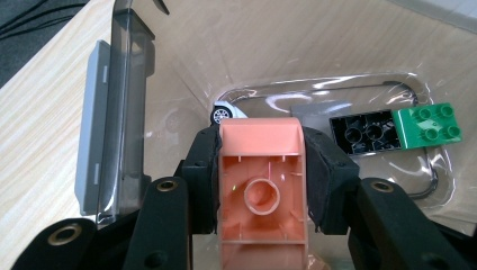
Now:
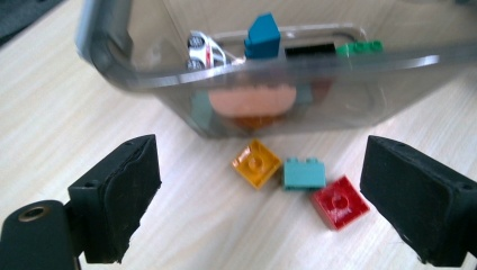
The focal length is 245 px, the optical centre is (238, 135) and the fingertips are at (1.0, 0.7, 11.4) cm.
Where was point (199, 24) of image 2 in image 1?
[217, 70]
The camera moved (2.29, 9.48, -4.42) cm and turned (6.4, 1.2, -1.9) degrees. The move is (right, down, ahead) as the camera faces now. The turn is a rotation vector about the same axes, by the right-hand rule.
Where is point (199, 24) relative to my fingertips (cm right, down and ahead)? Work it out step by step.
Match in image 1: (217, 70)
Lens distortion: small
Corrected for the turn = (217, 70) rotated by (-6.4, -1.2, 1.9) degrees = (214, 98)
Shift in y = 98 − 24 = 74 px
Pixels from centre = 98 − 135 = -37 px
Depth = (focal length × move down − pixels from centre × move ahead) ÷ shift = (245 × 9.48 − (-37) × (-4.42)) ÷ 74 = (2322.6 − 163.54) ÷ 74 = 2159.06 ÷ 74 = 29.2 cm
Right of the camera = (x − centre x) × depth ÷ focal length = (199 − 238) × 29.2 ÷ 245 = -4.6 cm
Down from the camera = (y − centre y) × depth ÷ focal length = (24 − 135) × 29.2 ÷ 245 = -13.2 cm
From the fingertips = (right, down, depth) − fingertips = (-4.6, -13.2, 29.2) − (1.0, 0.7, 11.4) = (-5.6, -13.9, 17.8) cm
Between the fingers? no
